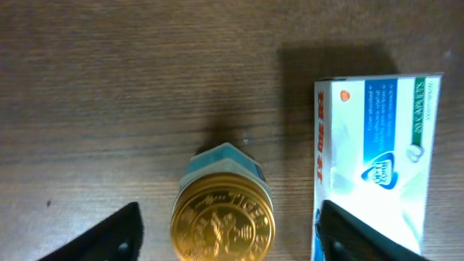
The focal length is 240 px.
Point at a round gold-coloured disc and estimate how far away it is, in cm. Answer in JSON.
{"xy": [222, 227], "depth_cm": 8.5}
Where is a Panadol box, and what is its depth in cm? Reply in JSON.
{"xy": [375, 109], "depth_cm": 10.4}
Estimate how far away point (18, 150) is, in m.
0.133
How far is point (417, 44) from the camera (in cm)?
12.6
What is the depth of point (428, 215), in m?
0.145
